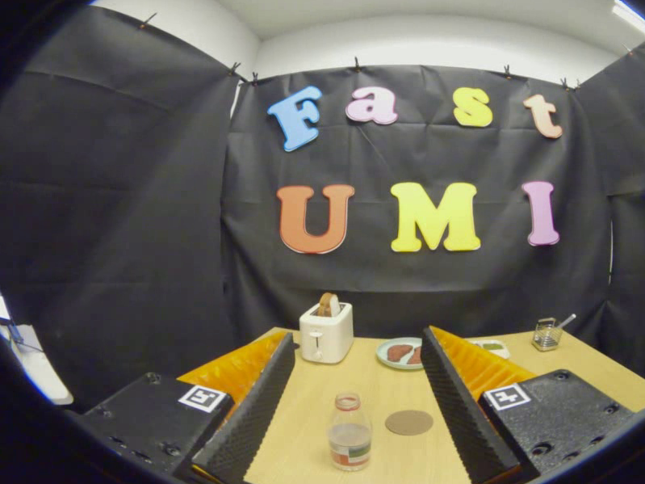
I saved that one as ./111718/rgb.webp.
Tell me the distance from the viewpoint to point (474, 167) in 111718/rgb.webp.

952 mm

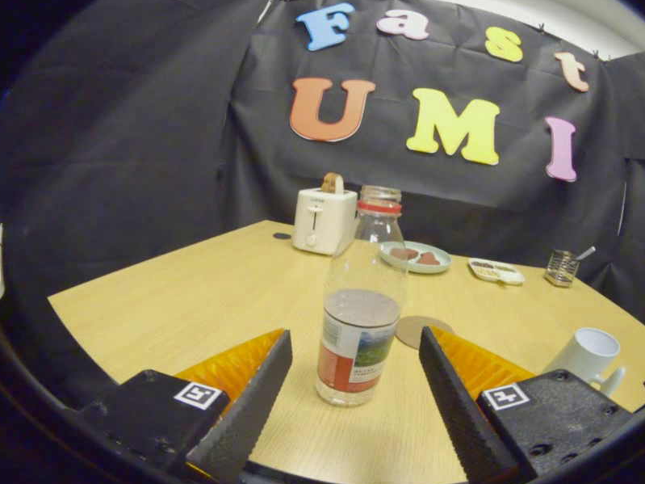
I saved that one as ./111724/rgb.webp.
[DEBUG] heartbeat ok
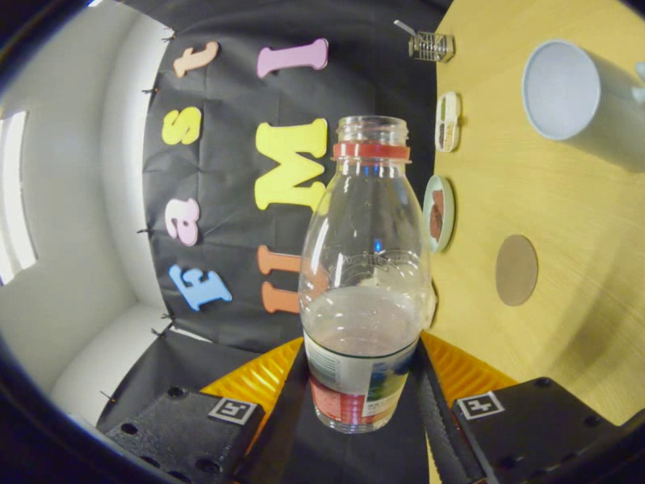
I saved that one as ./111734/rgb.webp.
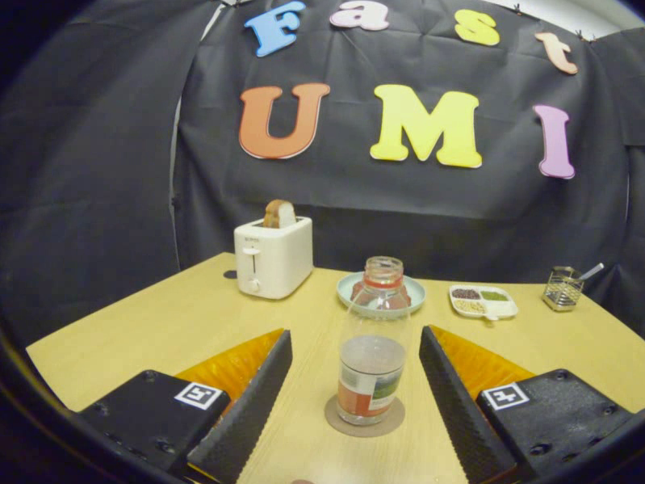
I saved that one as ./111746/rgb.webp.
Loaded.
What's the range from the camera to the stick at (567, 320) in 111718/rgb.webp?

484 mm

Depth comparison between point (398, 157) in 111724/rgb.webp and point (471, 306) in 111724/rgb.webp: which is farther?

point (398, 157) in 111724/rgb.webp

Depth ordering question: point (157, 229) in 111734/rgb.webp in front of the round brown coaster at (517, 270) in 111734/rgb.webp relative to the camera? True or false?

false

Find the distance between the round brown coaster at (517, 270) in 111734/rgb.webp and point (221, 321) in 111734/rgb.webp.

1410 mm

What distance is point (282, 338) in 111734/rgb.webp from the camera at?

1149 mm

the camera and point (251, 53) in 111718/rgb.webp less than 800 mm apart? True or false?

false

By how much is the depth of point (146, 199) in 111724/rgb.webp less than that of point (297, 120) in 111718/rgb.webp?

412 mm

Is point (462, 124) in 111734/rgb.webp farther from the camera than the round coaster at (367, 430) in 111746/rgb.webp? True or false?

true

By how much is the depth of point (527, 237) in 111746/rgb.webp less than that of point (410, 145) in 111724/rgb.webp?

150 mm

